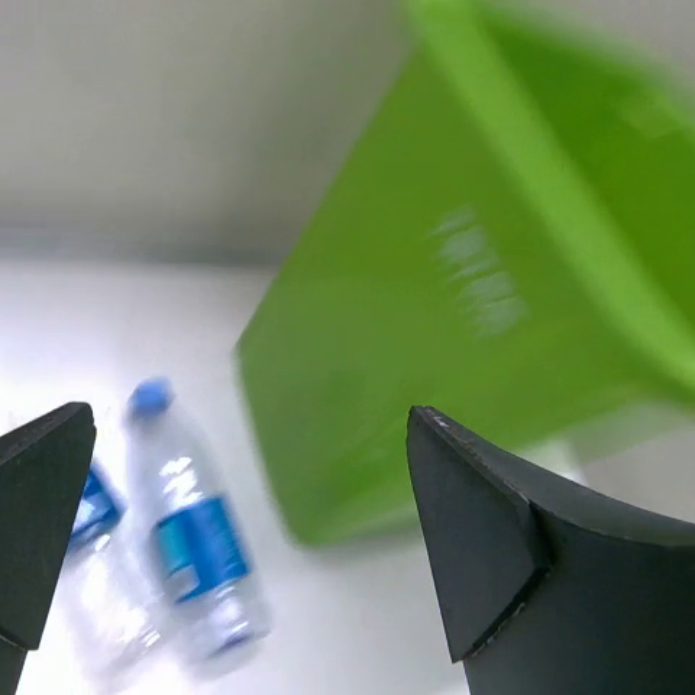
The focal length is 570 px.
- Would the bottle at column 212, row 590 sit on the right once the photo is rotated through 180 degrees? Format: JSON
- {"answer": "yes"}
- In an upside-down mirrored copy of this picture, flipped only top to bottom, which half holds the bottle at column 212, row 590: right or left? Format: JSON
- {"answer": "left"}
